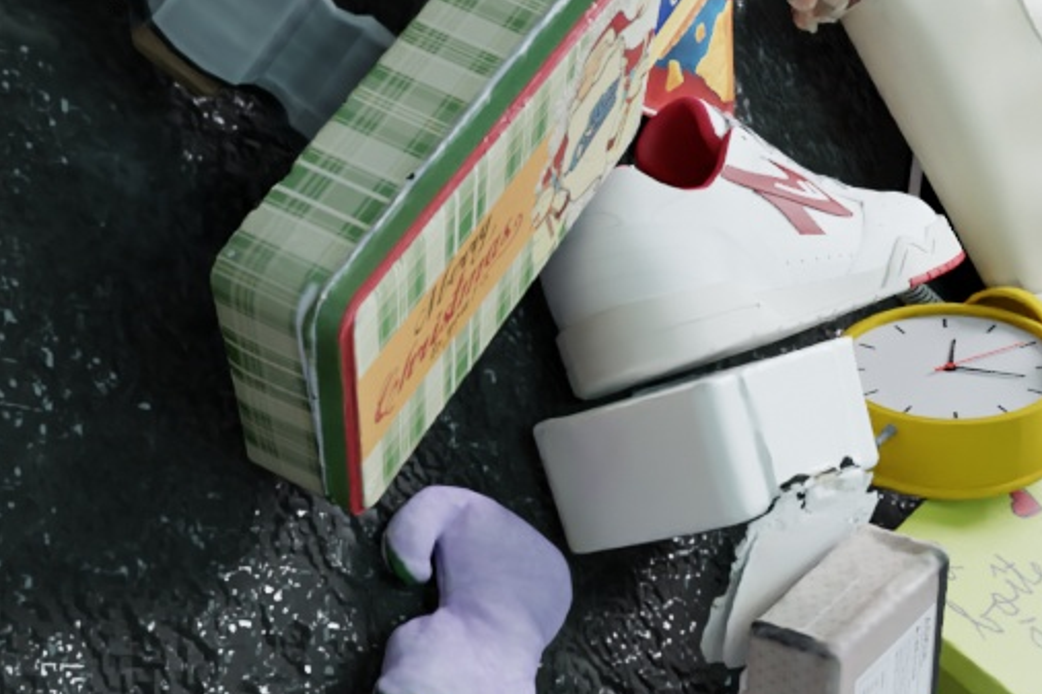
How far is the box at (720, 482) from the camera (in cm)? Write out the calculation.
Opposite edges: (567, 545), (878, 454)
True size: about 12.6 cm
Size in the image = sqrt((878 - 567)^2 + (545 - 454)^2) = 324 px
Focal length: about 1890 px
Distance = focal length * true size / size in the image = 1890 * 12.6 / 324 = 73.5 cm
